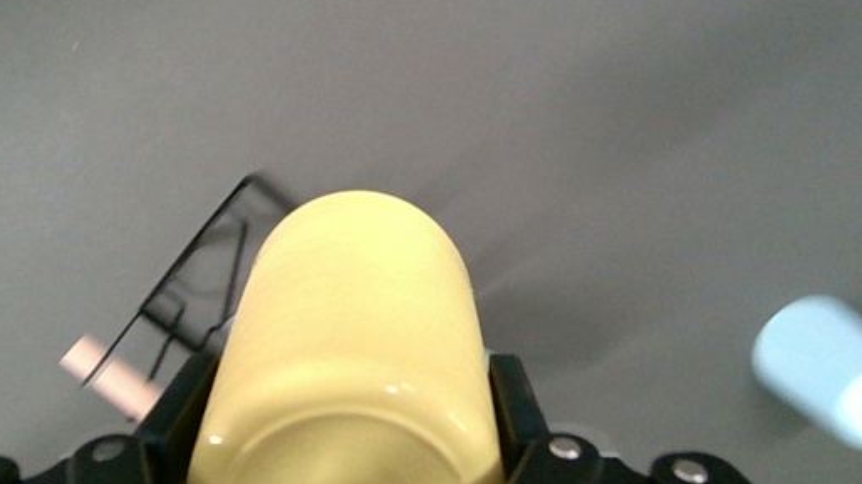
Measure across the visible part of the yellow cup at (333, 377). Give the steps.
Physical span ≈ 5.5 cm
Edge pixels: (217, 377), (485, 377)
Span in pixels = 485 - 217 = 268 px
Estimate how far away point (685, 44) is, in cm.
44.0
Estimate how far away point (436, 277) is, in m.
0.163
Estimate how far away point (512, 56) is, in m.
0.439
